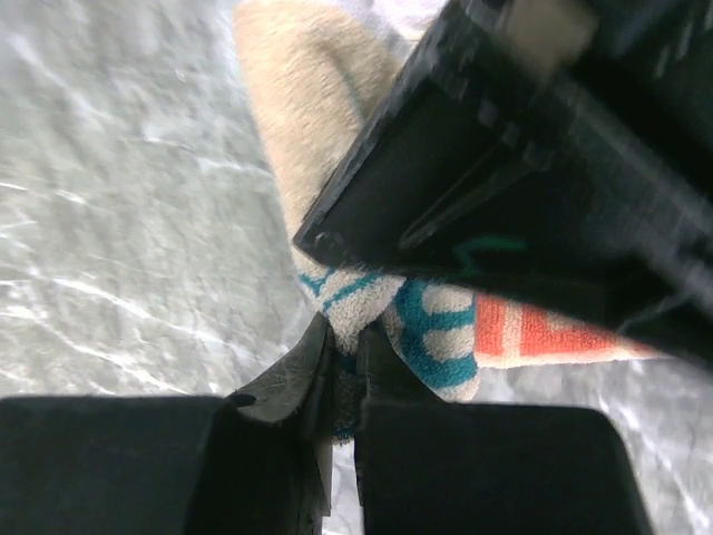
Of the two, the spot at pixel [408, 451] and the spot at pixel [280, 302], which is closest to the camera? The spot at pixel [408, 451].
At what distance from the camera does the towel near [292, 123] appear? 4.6 inches.
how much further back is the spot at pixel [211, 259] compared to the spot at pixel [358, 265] 1.8 inches.
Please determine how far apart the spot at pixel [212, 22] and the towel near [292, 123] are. 2.3 inches.
